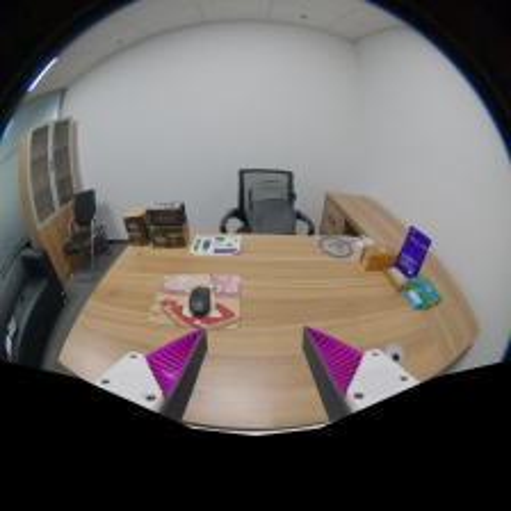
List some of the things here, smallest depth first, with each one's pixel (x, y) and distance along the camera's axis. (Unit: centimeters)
- black computer mouse: [199, 299]; 51.4 cm
- purple box: [416, 245]; 59.1 cm
- small brown box: [393, 274]; 62.0 cm
- small brown box: [379, 256]; 64.9 cm
- dark brown cardboard box: [174, 213]; 69.3 cm
- small brown box: [135, 220]; 69.8 cm
- small brown box: [163, 236]; 73.7 cm
- black chair: [265, 199]; 137.8 cm
- wooden cabinet: [334, 222]; 138.0 cm

